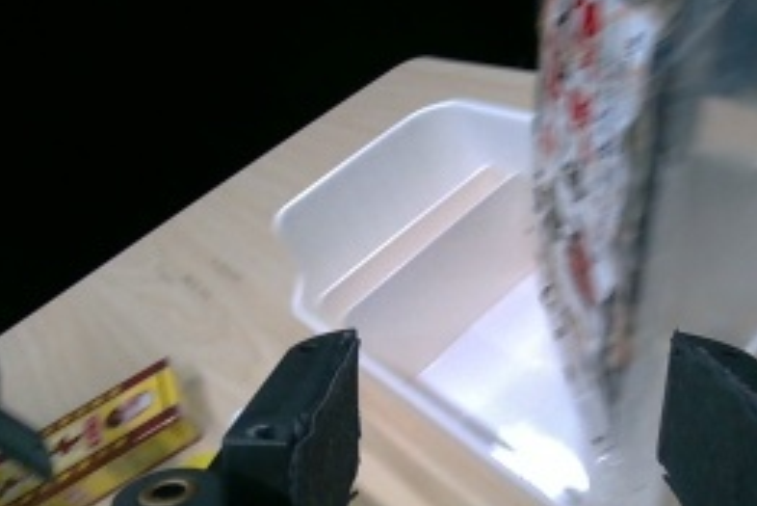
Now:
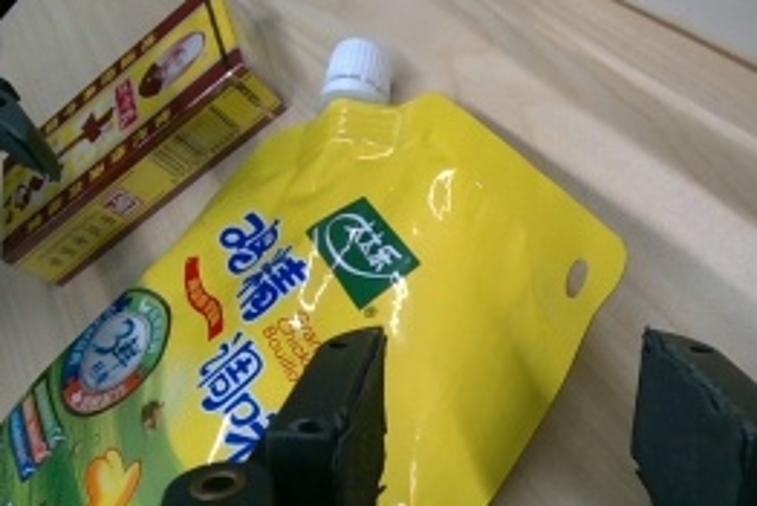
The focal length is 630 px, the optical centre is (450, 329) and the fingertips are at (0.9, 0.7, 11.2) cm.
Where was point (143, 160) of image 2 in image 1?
[99, 469]
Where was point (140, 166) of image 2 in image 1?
[97, 473]
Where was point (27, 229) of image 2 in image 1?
out of view
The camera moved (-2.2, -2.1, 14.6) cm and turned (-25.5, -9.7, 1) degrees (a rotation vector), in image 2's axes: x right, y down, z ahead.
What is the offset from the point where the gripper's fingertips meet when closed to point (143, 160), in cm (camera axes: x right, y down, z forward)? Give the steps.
Match in image 1: (99, 469)
Lens distortion: small
With the camera's turn undone = (99, 469) rotated by (25.5, 9.7, -1) degrees = (229, 188)
Disparity in x = 229 - 143 = 86 px
Pixels from centre = 229 - 450 = -221 px
Depth = (focal length * move right - pixels from centre * move ahead) / disparity = (630 * (-2.2) - (-221) * 14.6) / 86 = (-1386 - (-3226.6)) / 86 = 1840.6 / 86 = 21.4 cm
Right of the camera = (x - centre x) * depth / focal length = (143 - 450) * 21.4 / 630 = -10.4 cm
Down from the camera = (y - centre y) * depth / focal length = (160 - 329) * 21.4 / 630 = -5.7 cm
From the fingertips = (right, down, depth) - fingertips = (-10.4, -5.7, 21.4) - (0.9, 0.7, 11.2) = (-11.3, -6.4, 10.2) cm
Would the fingertips close on that exact spot? no
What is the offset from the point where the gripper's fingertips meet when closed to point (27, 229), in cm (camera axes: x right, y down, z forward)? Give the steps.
Match in image 1: out of view, so can't triangulate
Depth by eye ~ 22.9 cm
Right of the camera = (x - centre x) * depth / focal length = (27 - 450) * 22.9 / 630 = -15.4 cm
Down from the camera = (y - centre y) * depth / focal length = (229 - 329) * 22.9 / 630 = -3.6 cm
From the fingertips = (right, down, depth) - fingertips = (-15.4, -3.6, 22.9) - (0.9, 0.7, 11.2) = (-16.3, -4.3, 11.7) cm
Would the fingertips close on that exact spot? no
